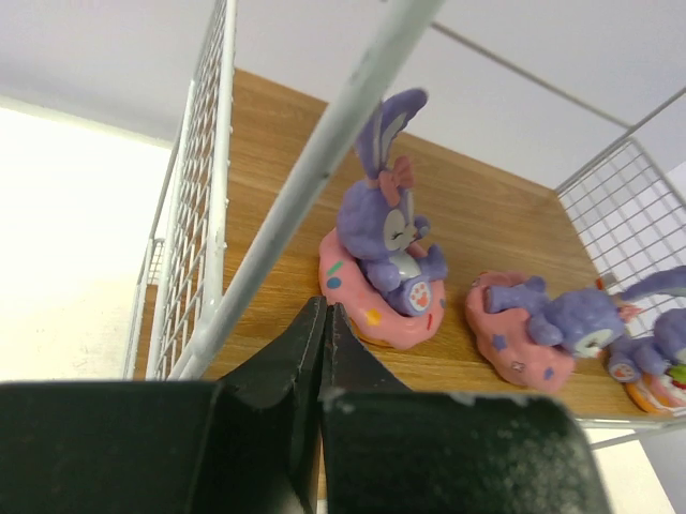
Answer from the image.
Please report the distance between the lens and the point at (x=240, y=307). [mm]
around 65 millimeters
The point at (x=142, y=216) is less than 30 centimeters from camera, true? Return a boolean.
false
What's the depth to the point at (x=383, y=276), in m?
around 0.153 meters
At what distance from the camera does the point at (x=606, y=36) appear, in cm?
around 47.0 centimeters
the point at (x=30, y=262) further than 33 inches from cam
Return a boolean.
false
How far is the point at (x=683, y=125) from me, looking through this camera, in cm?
around 61.1 centimeters
